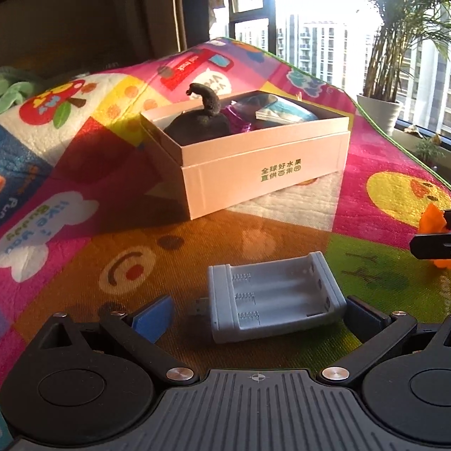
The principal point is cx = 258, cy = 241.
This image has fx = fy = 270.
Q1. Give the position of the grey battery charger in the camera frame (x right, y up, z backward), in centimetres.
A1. (1.0, -3.5, -14.7)

